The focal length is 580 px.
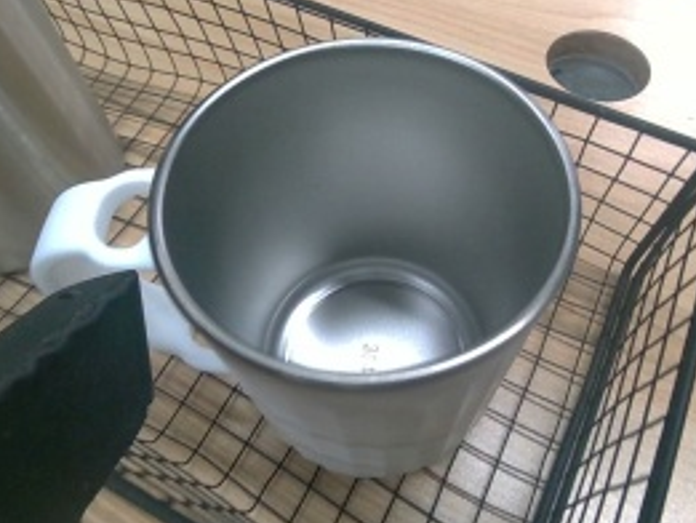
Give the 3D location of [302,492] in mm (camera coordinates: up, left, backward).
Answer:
(-74, 14, -187)

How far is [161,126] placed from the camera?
0.266 m

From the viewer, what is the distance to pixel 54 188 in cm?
21.3

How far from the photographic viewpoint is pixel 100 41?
0.969ft

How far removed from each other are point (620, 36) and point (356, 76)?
0.678 feet

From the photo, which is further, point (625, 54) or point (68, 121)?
point (625, 54)

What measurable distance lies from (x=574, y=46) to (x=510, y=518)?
0.230m

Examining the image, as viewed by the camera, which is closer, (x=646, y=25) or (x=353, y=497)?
(x=353, y=497)

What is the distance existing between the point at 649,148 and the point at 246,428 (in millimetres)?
202

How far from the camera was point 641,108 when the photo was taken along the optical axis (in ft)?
0.845

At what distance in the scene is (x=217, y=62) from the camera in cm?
27.5

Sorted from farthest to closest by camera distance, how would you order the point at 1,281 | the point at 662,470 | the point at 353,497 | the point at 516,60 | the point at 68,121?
the point at 516,60
the point at 1,281
the point at 68,121
the point at 353,497
the point at 662,470

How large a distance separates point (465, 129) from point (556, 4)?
20.2 cm

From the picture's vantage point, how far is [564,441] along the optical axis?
187 mm

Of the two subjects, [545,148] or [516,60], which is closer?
[545,148]

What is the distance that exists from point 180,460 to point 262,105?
0.400 ft

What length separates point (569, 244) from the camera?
10.6 centimetres

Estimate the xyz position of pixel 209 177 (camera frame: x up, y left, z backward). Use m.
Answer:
(0.019, 0.031, -0.134)

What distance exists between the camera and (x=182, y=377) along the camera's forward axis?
20.8 cm

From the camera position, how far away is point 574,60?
11.39 inches

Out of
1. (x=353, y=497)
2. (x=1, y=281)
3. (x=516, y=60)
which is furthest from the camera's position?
(x=516, y=60)

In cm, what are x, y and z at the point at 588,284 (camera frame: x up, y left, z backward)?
(-0.9, -9.1, -21.5)

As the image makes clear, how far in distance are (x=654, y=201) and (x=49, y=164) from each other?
0.761 ft
